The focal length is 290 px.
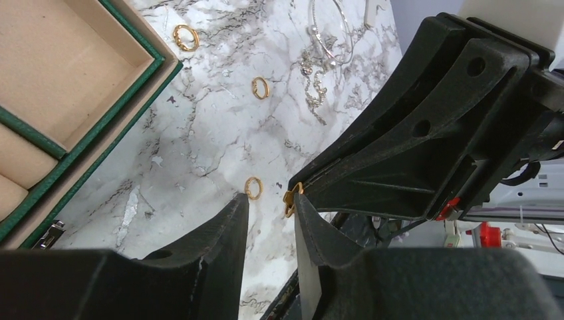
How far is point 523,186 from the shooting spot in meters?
0.367

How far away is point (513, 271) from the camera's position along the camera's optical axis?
0.107 ft

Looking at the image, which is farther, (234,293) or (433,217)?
(433,217)

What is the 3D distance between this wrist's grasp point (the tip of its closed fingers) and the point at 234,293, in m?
0.057

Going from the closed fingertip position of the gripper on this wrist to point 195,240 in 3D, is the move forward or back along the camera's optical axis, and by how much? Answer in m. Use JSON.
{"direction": "back", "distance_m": 0.063}

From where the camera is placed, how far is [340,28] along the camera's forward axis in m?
0.429

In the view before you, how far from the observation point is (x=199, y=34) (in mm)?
237

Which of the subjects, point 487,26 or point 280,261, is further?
point 280,261

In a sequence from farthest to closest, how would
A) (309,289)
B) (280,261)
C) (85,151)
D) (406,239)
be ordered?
(406,239), (280,261), (85,151), (309,289)

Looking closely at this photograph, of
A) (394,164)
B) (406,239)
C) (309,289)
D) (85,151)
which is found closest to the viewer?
(309,289)

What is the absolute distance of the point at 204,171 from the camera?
0.765 feet

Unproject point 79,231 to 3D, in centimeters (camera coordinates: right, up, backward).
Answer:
(-11.9, -3.9, -16.6)

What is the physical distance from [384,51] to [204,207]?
49.5 cm

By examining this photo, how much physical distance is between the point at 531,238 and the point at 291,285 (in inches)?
53.28

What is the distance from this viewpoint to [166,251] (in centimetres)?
7.6

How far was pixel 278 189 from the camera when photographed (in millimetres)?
301

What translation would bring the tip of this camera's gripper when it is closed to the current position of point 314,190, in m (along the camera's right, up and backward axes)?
(0.024, 0.004, -0.010)

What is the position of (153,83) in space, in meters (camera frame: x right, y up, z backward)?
(-0.065, 0.040, -0.142)

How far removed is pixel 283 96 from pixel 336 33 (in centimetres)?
17.3

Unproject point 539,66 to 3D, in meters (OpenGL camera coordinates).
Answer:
(0.106, 0.040, -0.119)

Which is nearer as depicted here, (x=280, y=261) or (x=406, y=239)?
(x=280, y=261)

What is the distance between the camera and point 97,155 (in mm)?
121

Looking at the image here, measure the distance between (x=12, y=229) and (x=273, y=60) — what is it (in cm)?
25.9

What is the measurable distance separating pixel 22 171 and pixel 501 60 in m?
0.187

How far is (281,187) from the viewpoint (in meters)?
0.305

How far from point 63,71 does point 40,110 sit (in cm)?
2.1

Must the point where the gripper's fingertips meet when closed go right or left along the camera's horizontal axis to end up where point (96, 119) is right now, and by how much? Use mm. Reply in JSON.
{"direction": "left", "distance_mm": 76}
